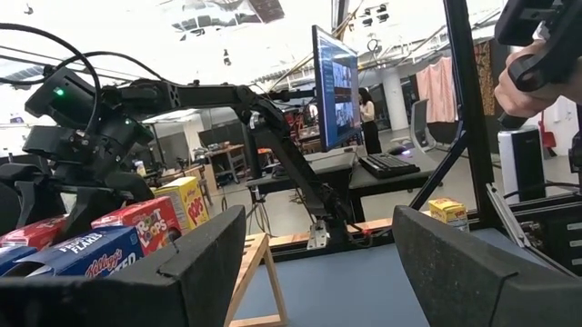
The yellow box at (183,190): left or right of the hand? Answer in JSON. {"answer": "left"}
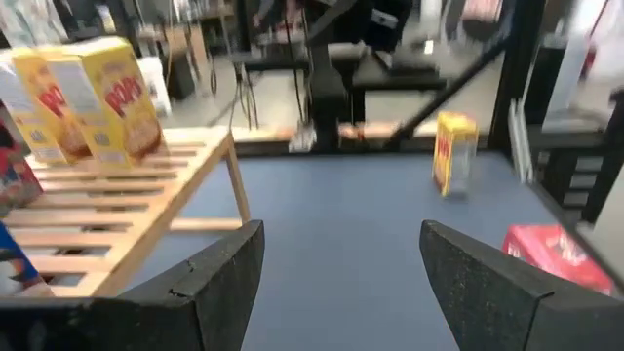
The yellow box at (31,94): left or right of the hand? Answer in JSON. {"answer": "left"}
